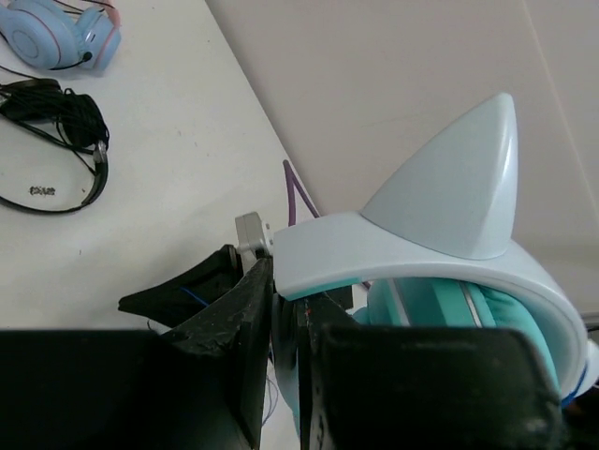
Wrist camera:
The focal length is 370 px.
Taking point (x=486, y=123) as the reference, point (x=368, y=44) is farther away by 649 millimetres.
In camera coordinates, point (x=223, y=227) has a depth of 677 millimetres.
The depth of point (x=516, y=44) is 636 millimetres.
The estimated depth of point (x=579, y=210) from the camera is 694 millimetres.
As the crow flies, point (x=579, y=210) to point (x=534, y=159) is 130 millimetres.
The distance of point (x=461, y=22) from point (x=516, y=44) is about 101 millimetres.
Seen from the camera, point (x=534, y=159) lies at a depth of 692 millimetres.
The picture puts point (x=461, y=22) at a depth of 660 millimetres.
